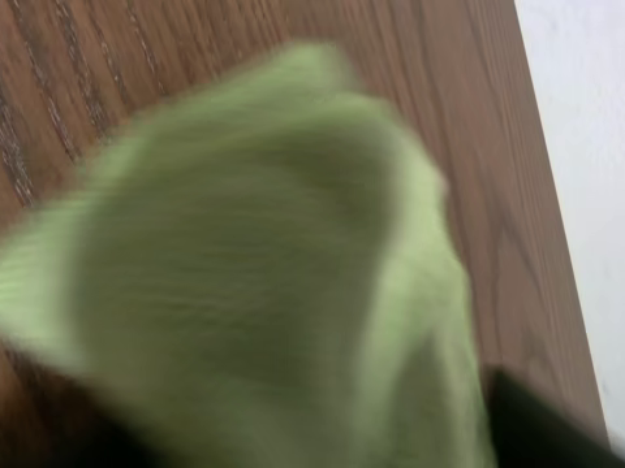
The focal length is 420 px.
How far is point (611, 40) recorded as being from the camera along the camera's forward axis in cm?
26.3

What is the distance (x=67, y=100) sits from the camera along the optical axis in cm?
9.9

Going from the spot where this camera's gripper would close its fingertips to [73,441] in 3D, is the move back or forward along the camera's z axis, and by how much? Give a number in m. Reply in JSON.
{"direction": "back", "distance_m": 0.034}

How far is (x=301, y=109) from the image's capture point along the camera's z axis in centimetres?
13.7

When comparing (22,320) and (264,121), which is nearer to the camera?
(22,320)

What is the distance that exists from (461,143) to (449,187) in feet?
0.09

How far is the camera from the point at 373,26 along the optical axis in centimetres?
17.2

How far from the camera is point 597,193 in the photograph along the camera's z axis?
0.30 metres

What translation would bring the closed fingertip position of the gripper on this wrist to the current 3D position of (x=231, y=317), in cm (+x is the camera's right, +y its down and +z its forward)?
(-2.4, -1.4, 0.6)

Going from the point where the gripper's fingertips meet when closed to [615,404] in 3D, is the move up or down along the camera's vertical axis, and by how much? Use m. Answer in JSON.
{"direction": "down", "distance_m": 0.118}

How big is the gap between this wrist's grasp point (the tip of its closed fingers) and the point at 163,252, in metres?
0.05

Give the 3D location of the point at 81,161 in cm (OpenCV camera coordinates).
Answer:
(-5.3, -1.7, 10.1)

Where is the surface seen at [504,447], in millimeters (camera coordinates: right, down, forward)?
(39, 44, 84)

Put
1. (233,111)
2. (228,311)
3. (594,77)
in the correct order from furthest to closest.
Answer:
(594,77) > (233,111) > (228,311)

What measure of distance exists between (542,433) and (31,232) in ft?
0.35

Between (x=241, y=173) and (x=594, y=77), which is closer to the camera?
(x=241, y=173)

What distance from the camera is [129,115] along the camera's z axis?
0.11 metres

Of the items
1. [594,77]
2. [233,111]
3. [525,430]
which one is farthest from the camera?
[594,77]

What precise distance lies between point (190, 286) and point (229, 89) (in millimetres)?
60

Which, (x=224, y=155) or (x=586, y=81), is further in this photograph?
(x=586, y=81)

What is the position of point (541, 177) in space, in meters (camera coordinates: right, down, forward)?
(0.159, -0.039, 0.283)

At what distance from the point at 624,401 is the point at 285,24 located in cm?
41.0

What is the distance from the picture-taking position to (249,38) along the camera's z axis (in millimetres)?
133

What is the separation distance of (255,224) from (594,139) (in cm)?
28.5

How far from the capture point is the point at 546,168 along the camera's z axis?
0.29 meters

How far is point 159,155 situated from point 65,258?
0.03 m

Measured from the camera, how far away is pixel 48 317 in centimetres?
9.2
